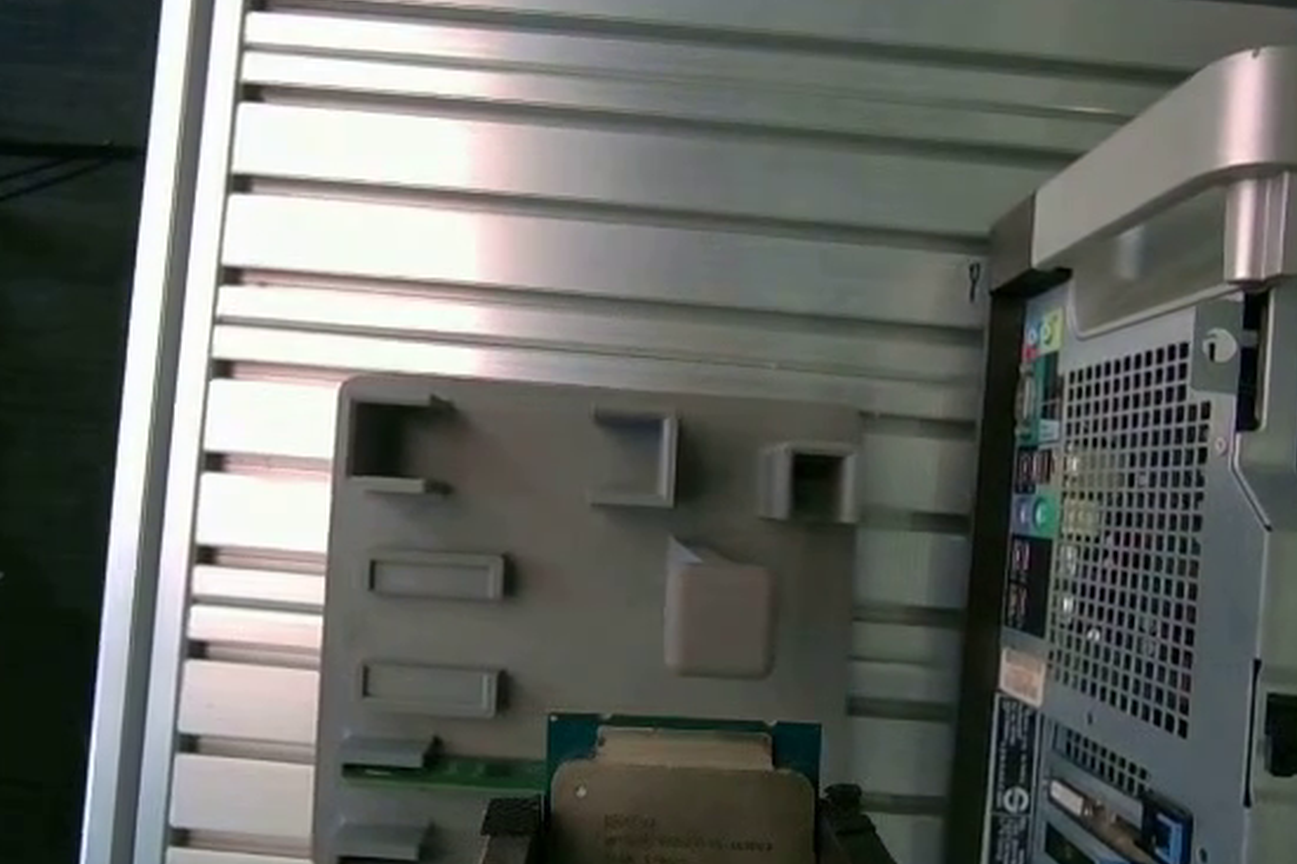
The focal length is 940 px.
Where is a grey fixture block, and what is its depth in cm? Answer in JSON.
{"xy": [716, 615], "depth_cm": 24.8}
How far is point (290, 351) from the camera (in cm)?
39.9
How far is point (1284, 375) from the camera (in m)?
0.240
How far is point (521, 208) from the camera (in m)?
0.400
